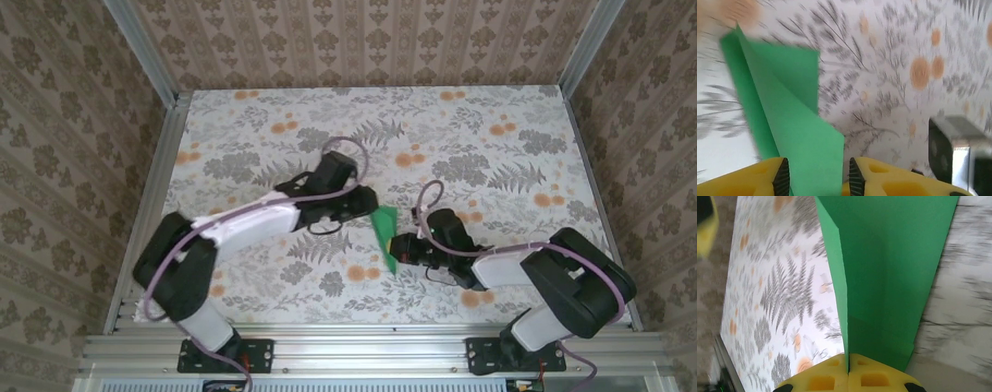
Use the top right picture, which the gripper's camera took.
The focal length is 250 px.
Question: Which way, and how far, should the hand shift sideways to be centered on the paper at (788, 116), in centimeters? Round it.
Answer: left 2

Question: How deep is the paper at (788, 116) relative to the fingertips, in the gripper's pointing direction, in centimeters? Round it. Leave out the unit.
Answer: 6

